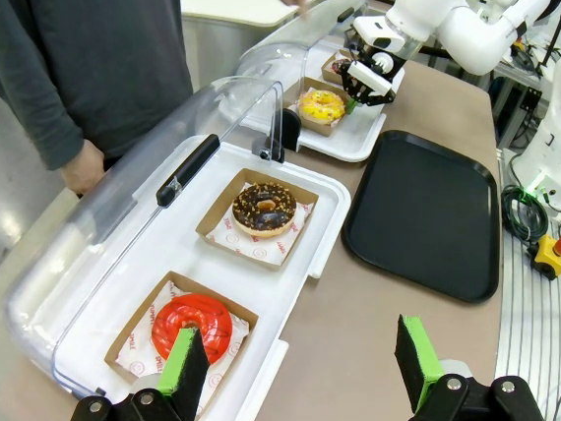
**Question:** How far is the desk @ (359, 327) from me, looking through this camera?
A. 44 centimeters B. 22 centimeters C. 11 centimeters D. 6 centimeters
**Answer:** A. 44 centimeters

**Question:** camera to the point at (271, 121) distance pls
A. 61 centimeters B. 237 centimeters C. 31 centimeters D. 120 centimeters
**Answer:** A. 61 centimeters

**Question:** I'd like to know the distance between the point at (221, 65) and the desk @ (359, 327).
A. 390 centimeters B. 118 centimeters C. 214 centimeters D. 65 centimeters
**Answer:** B. 118 centimeters

